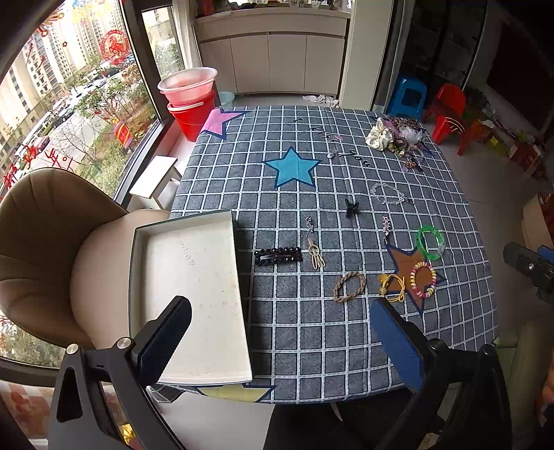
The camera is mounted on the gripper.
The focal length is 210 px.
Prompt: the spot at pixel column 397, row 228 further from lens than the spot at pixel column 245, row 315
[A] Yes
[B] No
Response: A

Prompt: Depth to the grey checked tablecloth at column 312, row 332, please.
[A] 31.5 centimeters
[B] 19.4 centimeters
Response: A

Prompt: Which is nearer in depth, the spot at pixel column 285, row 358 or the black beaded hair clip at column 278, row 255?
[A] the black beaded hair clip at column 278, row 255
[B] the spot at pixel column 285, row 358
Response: B

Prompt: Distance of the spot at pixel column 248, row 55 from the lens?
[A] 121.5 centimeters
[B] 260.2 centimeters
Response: A

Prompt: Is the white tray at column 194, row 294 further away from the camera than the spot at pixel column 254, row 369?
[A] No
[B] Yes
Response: B

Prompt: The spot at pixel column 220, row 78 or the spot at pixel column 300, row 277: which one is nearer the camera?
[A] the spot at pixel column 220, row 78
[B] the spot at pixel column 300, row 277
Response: B

